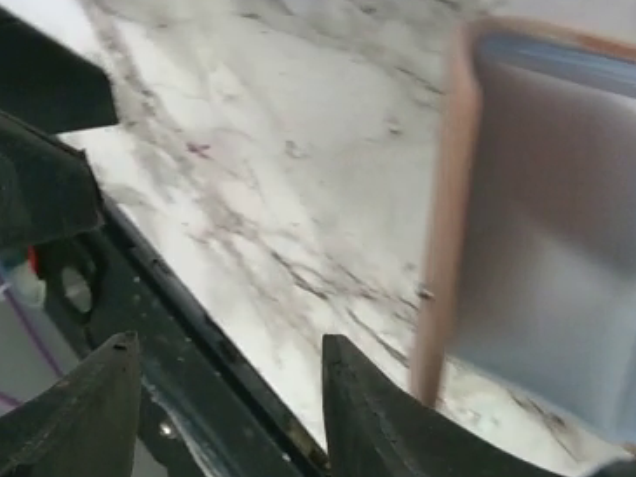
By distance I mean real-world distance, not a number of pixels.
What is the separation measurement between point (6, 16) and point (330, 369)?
12.4 cm

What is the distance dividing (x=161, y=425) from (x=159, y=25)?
0.24 m

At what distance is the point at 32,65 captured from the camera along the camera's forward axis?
0.18 meters

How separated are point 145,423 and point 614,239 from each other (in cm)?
32.1

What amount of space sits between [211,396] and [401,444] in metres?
0.29

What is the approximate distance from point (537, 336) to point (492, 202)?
0.141ft

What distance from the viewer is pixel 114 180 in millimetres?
346

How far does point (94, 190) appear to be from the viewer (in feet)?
0.39

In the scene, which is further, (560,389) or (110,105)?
(560,389)

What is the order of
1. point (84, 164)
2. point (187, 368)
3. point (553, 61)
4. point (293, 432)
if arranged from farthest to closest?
point (187, 368)
point (293, 432)
point (553, 61)
point (84, 164)

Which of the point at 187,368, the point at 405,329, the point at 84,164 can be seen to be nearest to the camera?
the point at 84,164

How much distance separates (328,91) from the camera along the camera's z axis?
23.0 centimetres

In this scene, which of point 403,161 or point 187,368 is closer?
point 403,161

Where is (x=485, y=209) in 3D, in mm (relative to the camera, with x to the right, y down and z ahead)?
(49, -8, 206)

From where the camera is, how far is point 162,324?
0.37m

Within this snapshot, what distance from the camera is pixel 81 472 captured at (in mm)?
93

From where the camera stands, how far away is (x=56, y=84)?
180 millimetres

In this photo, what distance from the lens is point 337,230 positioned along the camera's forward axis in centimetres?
25.1

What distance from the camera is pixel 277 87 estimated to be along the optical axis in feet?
0.80

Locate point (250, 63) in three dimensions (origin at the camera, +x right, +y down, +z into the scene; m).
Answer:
(-0.025, -0.064, 0.250)

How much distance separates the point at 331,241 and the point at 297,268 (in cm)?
2.6

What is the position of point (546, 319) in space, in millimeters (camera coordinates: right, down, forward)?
(66, 24, 206)

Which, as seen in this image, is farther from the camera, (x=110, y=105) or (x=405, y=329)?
(x=405, y=329)
